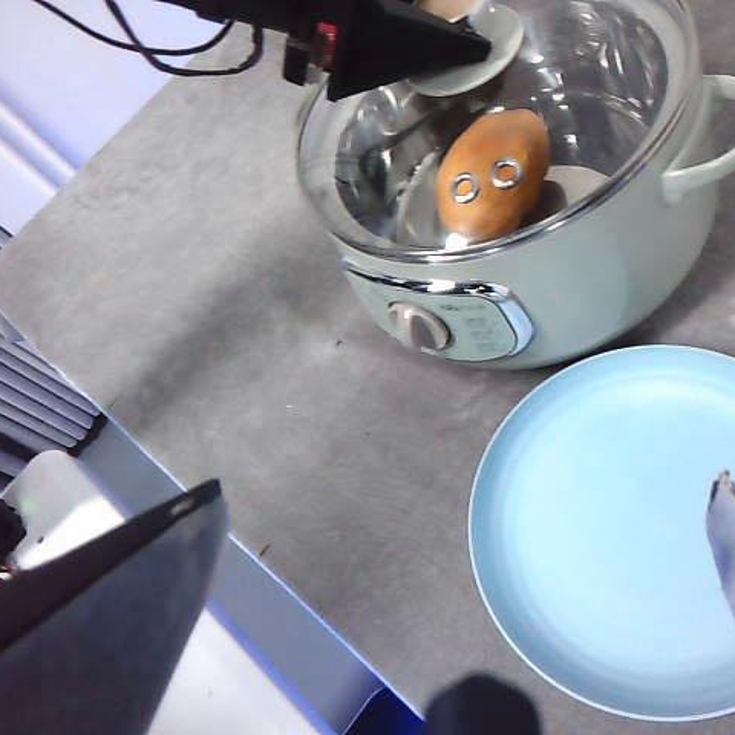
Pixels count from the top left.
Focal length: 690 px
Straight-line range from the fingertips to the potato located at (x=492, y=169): 31.9 centimeters.
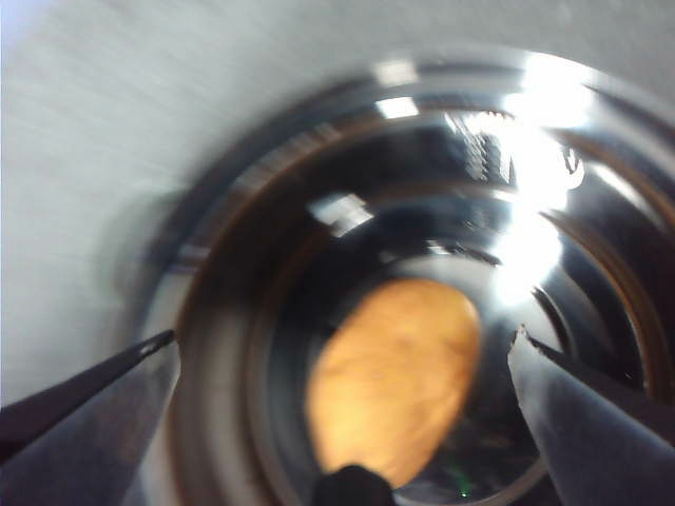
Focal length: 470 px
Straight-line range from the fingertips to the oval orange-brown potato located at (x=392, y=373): 5.7 centimeters.
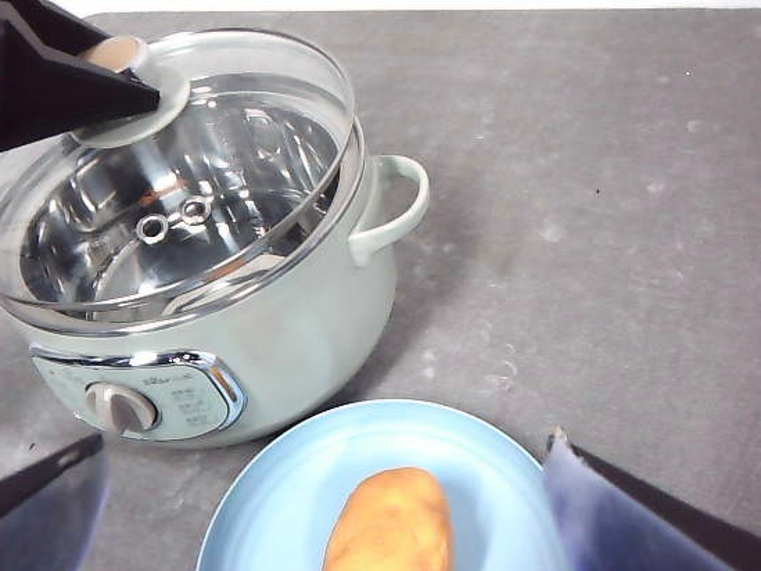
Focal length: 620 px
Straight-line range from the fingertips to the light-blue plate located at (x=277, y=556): 24.4 centimeters.
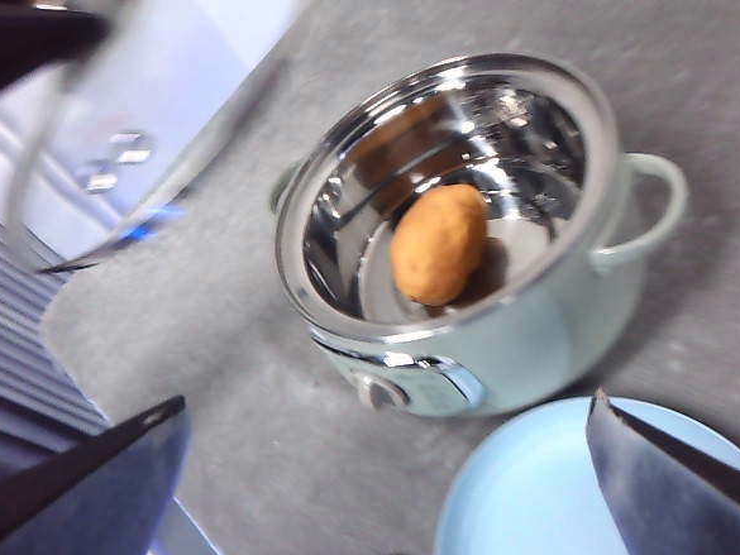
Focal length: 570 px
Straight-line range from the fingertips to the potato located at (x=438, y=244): 26.2 centimeters.
